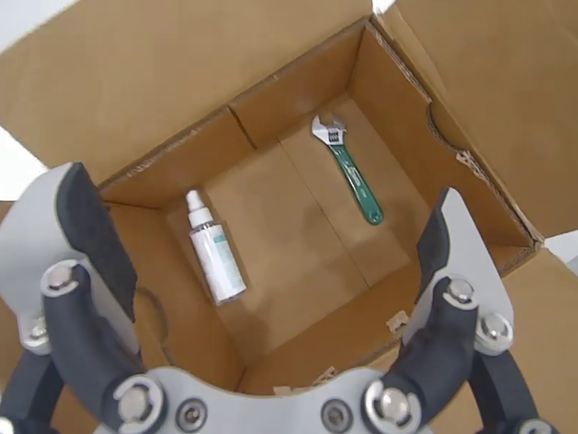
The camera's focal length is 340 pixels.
At its longest, the white spray bottle measures roughly 136 millimeters.
The depth of the green-handled wrench is 423 millimeters.
The breadth of the white spray bottle is about 40 millimeters.
